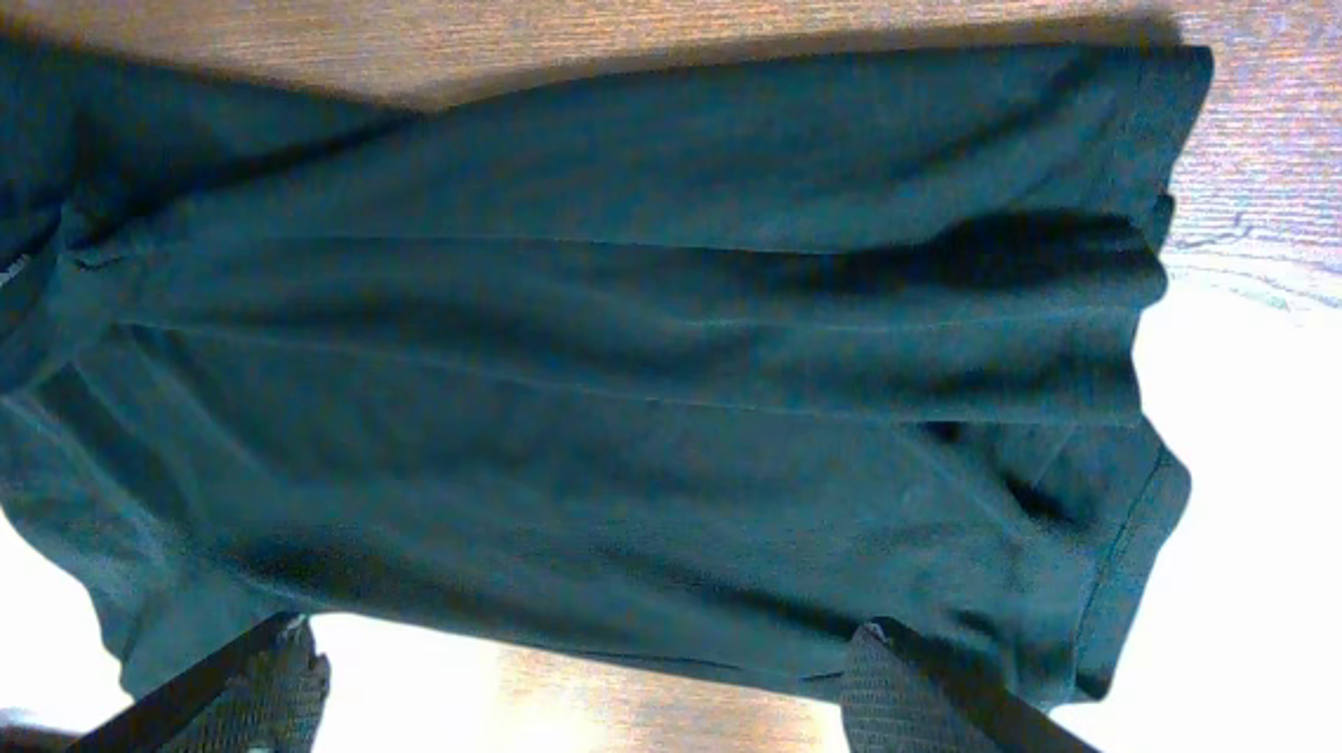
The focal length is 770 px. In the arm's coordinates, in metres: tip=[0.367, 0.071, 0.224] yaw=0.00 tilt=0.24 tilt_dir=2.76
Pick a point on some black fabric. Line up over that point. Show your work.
Black fabric: pixel (613, 368)
Where the gripper would land: (711, 284)
Error right in the image ~ -0.039 m
Error up in the image ~ -0.040 m
Image right, in the arm's axes = (cos(yaw), sin(yaw)) = (cos(0.00), sin(0.00)) = (1.000, 0.000)
Image up, in the arm's axes = (-sin(yaw), cos(yaw)) = (0.000, 1.000)
Move = error right * image right + error up * image up = -0.039 * (1.000, 0.000) + (-0.040) * (0.000, 1.000) = (-0.039, -0.040) m
Target = tip + move = (0.367, 0.071) + (-0.039, -0.040) = (0.328, 0.031) m
Distance to move = sqrt((-0.039)**2 + (-0.040)**2) = 0.056 m
Lined up before moving (within 0.02 m)? 0.056 >= 0.02, so no
